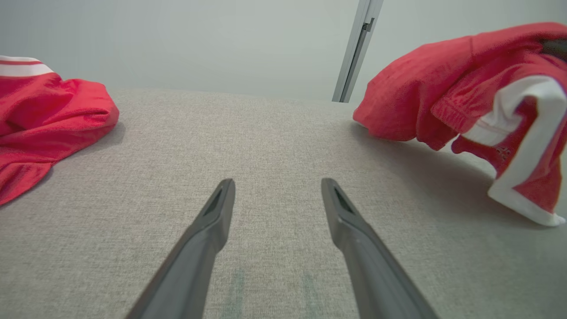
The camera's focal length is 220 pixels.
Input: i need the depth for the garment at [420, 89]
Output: 21.6 cm
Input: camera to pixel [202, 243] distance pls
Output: 7.3 cm
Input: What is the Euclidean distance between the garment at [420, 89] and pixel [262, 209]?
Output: 19.6 cm
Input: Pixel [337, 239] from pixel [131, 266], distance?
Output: 14.5 cm
